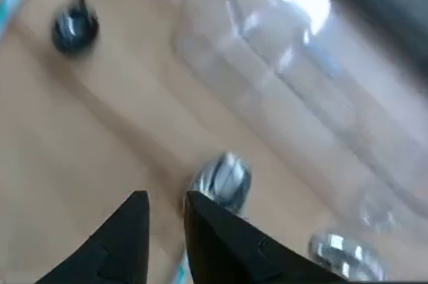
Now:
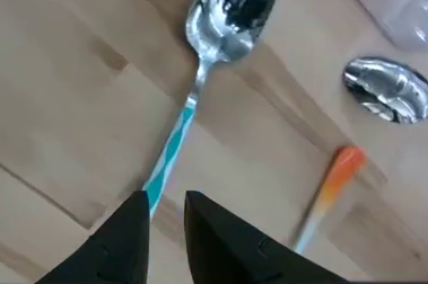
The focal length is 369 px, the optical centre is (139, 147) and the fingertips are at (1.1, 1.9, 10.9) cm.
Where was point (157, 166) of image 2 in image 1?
out of view
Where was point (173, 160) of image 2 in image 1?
out of view
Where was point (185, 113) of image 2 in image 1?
[181, 272]
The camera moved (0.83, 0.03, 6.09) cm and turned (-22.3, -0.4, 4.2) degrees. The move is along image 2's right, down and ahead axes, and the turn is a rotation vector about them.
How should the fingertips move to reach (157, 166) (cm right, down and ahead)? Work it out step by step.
Match in image 1: out of view, so can't triangulate
Depth ≈ 20.1 cm
Right of the camera = (x - centre x) · depth / focal length = (157 - 139) · 20.1 / 369 = 1.0 cm
Down from the camera = (y - centre y) · depth / focal length = (166 - 147) · 20.1 / 369 = 1.0 cm
Offset = (right, down, depth) - fingertips = (1.0, 1.0, 20.1) - (1.1, 1.9, 10.9) = (-0.1, -0.9, 9.2) cm
Between the fingers? no
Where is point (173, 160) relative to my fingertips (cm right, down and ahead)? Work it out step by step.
Match in image 1: out of view, so can't triangulate
Depth ≈ 20.1 cm
Right of the camera = (x - centre x) · depth / focal length = (173 - 139) · 20.1 / 369 = 1.9 cm
Down from the camera = (y - centre y) · depth / focal length = (160 - 147) · 20.1 / 369 = 0.7 cm
Offset = (right, down, depth) - fingertips = (1.9, 0.7, 20.1) - (1.1, 1.9, 10.9) = (0.8, -1.2, 9.2) cm
Between the fingers? no
